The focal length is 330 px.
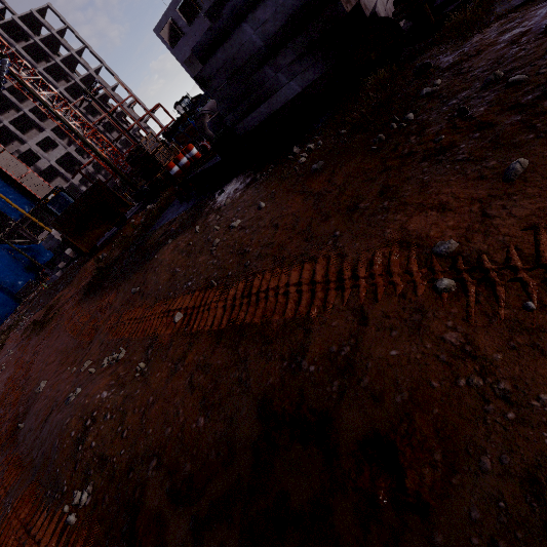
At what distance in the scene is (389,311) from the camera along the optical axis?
2.26 meters

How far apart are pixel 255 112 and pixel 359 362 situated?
24.5ft

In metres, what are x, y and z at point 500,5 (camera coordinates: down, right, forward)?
(-3.85, 3.25, 4.64)

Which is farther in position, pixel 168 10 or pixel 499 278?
pixel 168 10

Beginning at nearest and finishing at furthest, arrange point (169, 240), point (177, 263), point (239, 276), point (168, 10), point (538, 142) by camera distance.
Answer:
point (538, 142) < point (239, 276) < point (177, 263) < point (169, 240) < point (168, 10)

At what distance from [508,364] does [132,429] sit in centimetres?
342

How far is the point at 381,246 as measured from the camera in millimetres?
2781

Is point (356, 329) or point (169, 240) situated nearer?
point (356, 329)

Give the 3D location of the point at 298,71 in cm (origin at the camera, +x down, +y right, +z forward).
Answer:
(-444, 53, 704)

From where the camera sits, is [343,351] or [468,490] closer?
[468,490]

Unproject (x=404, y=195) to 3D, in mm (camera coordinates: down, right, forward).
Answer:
(-751, 1250, 3142)

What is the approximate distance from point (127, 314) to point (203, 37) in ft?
22.4

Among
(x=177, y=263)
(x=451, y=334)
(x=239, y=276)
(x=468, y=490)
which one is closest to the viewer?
(x=468, y=490)

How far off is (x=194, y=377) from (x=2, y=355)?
18715mm

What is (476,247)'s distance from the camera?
2.19 metres

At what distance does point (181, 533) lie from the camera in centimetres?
238

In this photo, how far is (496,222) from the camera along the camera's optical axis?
2.24m

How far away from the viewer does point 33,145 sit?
51.3m

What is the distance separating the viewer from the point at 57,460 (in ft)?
12.7

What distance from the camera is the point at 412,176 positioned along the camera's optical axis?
10.9 ft

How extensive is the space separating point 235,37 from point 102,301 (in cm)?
750

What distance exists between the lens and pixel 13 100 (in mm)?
50357

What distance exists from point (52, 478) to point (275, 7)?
8464 mm
